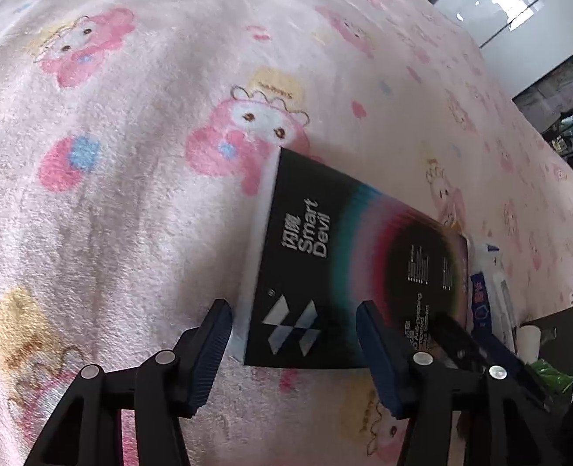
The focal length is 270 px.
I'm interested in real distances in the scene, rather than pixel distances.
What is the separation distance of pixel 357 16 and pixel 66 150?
0.40m

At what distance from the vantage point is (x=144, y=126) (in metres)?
0.11

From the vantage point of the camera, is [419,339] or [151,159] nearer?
[151,159]

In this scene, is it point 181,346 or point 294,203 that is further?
point 294,203

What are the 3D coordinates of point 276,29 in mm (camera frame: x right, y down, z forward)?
(-10, -177, 186)

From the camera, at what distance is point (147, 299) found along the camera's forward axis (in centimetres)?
9.7

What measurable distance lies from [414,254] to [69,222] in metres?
0.19

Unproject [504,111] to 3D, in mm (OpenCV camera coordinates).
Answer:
(624, -354, 528)

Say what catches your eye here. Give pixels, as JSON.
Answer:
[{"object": "rainbow ring", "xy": [337, 276]}]

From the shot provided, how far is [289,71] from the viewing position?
0.565 feet

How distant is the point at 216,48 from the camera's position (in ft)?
0.50

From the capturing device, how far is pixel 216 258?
116 mm

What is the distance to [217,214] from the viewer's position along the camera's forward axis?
122mm

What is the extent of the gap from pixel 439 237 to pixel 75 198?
0.727 feet

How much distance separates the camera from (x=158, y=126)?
4.65 inches

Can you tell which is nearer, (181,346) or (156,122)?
(181,346)

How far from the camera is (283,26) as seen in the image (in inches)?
7.59

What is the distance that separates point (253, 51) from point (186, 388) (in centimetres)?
20.4
